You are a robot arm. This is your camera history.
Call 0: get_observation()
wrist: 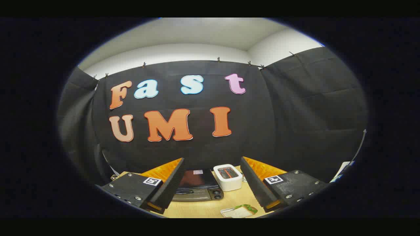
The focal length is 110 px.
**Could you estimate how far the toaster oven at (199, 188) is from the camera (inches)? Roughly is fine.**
16 inches

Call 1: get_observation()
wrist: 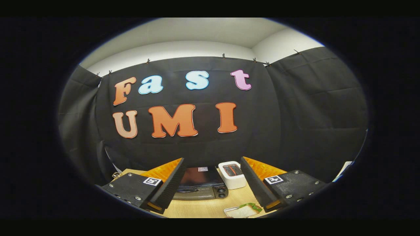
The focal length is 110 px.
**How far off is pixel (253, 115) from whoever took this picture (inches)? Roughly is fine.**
37 inches

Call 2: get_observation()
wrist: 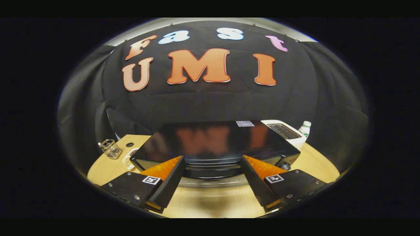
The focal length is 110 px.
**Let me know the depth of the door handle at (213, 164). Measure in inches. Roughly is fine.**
6 inches

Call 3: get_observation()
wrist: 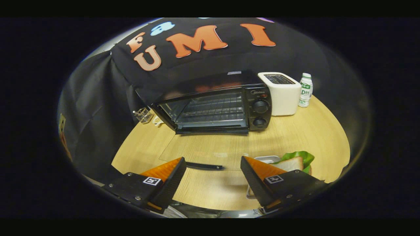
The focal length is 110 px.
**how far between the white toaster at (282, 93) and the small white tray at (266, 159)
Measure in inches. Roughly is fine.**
9 inches

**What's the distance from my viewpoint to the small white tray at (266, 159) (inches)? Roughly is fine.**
10 inches

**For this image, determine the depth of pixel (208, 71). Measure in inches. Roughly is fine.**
29 inches

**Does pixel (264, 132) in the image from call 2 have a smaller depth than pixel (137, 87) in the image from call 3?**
yep

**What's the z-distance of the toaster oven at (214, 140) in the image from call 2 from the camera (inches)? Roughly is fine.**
9 inches

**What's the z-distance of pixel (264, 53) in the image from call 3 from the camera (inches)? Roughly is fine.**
20 inches

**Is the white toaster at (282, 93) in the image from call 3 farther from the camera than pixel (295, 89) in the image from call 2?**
nope

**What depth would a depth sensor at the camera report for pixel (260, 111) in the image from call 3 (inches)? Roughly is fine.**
10 inches

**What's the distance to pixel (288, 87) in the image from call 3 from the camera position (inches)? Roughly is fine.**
10 inches

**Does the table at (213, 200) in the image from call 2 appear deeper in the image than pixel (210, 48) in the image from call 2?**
nope

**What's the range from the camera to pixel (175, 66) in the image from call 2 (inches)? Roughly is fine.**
23 inches

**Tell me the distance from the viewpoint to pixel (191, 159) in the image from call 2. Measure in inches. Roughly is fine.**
7 inches

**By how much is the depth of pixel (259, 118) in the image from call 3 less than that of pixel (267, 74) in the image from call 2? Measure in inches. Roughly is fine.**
12 inches

